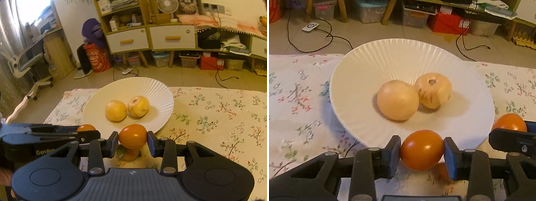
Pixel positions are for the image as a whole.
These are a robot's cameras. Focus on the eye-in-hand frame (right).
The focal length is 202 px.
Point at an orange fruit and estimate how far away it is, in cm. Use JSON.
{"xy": [422, 148], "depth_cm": 13.6}
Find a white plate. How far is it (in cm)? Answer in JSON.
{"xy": [363, 71], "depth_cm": 26.1}
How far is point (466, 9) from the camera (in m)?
1.045
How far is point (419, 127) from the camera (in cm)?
24.4
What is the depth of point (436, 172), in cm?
21.7
